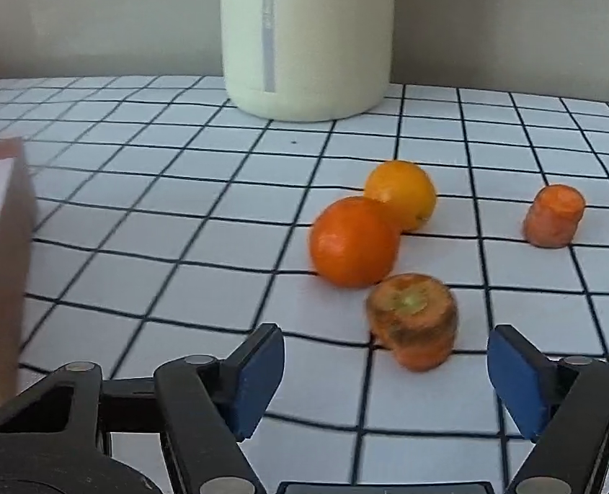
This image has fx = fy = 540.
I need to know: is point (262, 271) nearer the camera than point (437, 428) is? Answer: no
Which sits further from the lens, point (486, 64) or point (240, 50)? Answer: point (486, 64)
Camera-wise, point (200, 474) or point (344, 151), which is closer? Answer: point (200, 474)
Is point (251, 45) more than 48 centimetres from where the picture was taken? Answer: no
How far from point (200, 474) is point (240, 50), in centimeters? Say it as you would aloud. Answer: thirty-five centimetres
